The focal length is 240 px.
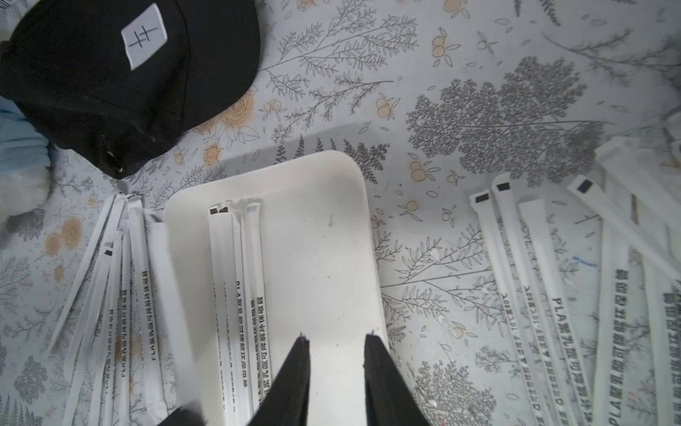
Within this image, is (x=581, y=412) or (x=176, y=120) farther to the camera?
(x=176, y=120)

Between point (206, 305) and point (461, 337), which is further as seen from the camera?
point (206, 305)

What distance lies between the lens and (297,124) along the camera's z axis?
22.8cm

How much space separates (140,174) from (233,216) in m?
0.149

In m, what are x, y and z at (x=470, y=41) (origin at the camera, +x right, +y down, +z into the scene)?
(0.106, -0.127, 0.190)

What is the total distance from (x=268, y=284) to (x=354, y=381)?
0.354 feet

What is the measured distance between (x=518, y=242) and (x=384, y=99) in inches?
5.83

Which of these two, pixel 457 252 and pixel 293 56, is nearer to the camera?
pixel 457 252

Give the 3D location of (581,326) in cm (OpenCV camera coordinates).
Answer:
(16.9, 7.3, 16.5)

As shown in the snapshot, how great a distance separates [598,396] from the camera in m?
0.159

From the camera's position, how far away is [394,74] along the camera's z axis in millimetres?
205

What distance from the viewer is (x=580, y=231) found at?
166 mm

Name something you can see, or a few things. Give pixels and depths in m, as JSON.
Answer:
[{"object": "storage box", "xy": [316, 240], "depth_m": 0.214}]

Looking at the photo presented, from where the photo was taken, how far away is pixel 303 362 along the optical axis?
0.079 metres

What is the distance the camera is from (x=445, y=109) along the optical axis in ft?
0.633

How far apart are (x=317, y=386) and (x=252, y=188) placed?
0.173 meters

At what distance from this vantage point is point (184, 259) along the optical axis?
0.225 metres

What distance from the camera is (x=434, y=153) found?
19.4 cm
